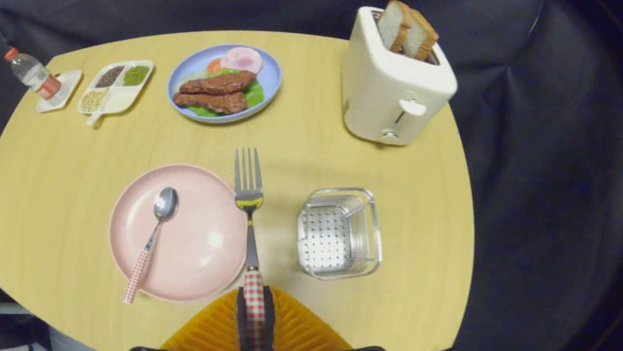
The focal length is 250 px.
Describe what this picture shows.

A gripper holds a fork with a checkered handle over a light wooden table set with a pink plate and spoon, a wire basket, a white toaster with bread, a blue dish of food, a divided condiment tray and a small bottle.

Which is more close to camera, the spoon at (153, 231) or pixel (292, 343)?

pixel (292, 343)

distance camera the pink plate at (190, 253)
Answer in centimetres. Just the number.

29.0

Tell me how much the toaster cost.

I can't tell the toaster's price from the photo.

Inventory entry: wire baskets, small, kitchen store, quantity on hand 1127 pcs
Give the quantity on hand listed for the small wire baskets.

1127 pcs

How far does the camera sit from pixel (315, 115) in centimetres? Just the number.

41.8

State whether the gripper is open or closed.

It appears closed around the handle of a fork.

